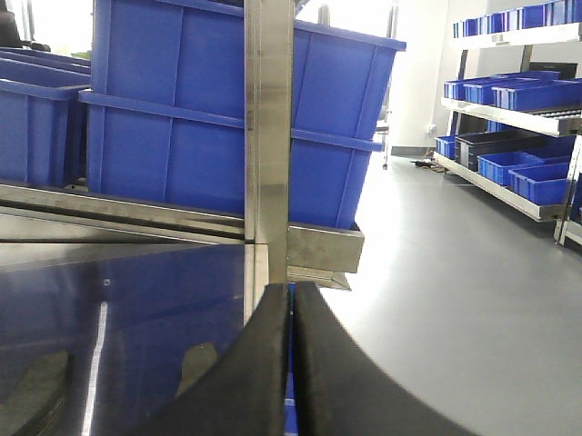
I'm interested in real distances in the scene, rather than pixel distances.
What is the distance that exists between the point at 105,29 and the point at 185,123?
0.18 meters

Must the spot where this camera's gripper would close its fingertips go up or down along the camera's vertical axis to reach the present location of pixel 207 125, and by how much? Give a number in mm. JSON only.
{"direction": "up", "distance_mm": 155}

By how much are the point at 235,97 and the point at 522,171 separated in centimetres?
289.6

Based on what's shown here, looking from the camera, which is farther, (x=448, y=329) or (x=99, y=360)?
(x=448, y=329)

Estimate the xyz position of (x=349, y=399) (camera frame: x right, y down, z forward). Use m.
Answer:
(0.008, 0.029, 0.068)

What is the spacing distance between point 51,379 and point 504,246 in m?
2.79

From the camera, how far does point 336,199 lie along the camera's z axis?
2.580 feet

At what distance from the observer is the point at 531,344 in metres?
1.83

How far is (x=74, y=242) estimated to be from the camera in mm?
665

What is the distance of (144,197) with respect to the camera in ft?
2.45

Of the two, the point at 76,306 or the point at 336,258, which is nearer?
the point at 76,306

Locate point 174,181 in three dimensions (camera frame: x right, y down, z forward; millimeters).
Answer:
(-199, -38, 743)

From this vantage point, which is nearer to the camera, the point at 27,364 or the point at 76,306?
the point at 27,364

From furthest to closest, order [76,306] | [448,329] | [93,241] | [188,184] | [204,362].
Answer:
[448,329] > [188,184] > [93,241] > [76,306] > [204,362]

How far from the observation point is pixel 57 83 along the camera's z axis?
2.917 feet

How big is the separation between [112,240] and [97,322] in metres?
0.23

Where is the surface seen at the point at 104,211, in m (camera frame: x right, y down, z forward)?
(-0.295, 0.011, 0.701)

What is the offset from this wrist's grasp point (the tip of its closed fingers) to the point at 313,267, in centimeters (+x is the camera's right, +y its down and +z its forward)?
(3.1, 7.8, 64.8)

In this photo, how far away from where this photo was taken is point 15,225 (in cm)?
66.6

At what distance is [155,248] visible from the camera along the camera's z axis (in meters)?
0.66

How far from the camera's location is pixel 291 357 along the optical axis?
0.360 ft

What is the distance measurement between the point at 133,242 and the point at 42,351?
279 mm

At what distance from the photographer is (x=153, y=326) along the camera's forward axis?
0.46 metres

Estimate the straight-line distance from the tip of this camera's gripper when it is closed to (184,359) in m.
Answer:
0.31

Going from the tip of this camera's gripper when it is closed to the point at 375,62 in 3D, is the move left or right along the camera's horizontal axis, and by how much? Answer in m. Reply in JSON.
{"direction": "right", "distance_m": 0.129}

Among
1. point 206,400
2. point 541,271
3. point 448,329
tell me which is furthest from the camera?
point 541,271

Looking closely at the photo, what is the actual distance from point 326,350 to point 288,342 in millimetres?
18
